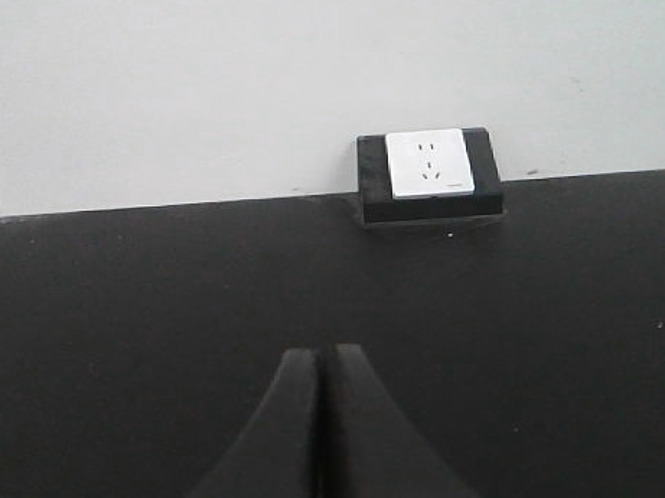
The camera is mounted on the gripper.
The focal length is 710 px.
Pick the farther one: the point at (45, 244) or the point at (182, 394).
The point at (45, 244)
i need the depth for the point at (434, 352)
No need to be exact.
54 centimetres
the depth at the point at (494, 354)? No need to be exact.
53 centimetres
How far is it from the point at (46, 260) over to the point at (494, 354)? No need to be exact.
45 centimetres
